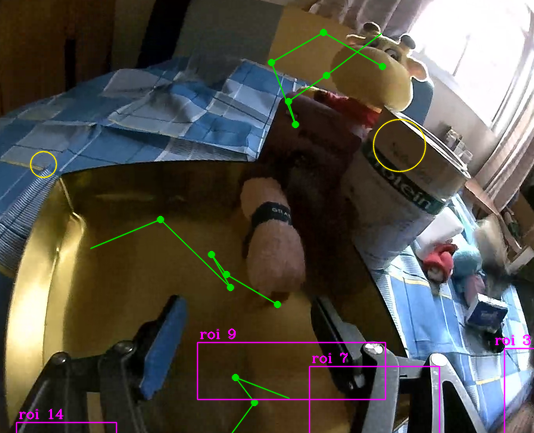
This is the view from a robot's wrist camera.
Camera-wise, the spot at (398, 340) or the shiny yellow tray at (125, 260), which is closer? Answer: spot at (398, 340)
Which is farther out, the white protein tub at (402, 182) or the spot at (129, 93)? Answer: spot at (129, 93)
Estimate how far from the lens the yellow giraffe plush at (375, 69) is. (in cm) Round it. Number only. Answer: 21
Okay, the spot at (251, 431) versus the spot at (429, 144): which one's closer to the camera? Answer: spot at (251, 431)
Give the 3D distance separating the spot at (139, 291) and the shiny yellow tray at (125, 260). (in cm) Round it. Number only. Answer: 4
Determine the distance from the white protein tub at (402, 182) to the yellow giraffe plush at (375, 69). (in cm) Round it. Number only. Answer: 13
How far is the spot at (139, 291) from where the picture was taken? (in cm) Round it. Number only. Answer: 17
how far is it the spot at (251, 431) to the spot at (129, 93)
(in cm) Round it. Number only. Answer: 67
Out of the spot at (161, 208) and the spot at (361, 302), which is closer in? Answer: spot at (361, 302)
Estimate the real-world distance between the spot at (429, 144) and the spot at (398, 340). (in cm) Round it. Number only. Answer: 17
